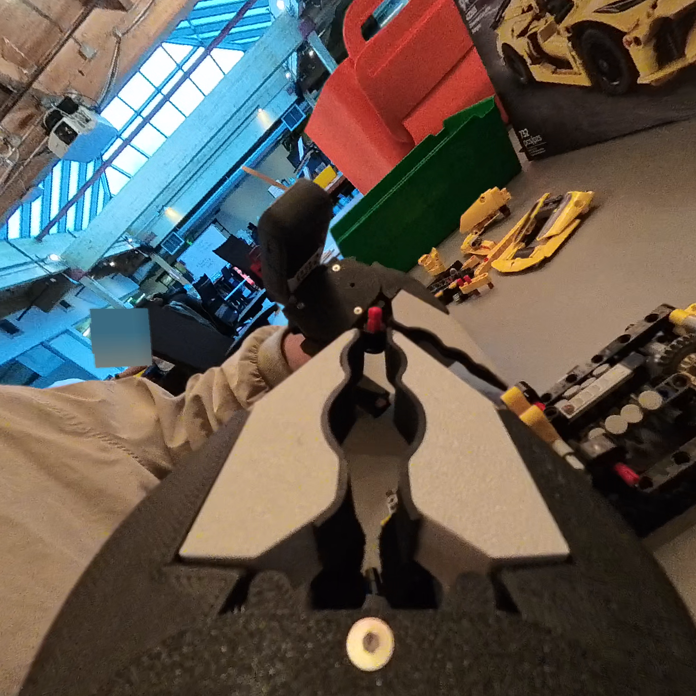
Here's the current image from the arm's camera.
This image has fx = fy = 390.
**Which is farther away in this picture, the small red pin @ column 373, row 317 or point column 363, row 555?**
Point column 363, row 555

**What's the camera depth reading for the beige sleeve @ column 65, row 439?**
38.3 cm

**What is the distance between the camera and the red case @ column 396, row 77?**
68.6 cm

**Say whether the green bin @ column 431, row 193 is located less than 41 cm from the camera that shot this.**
No

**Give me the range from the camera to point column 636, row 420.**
14.7 cm

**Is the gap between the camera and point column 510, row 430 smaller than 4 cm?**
No

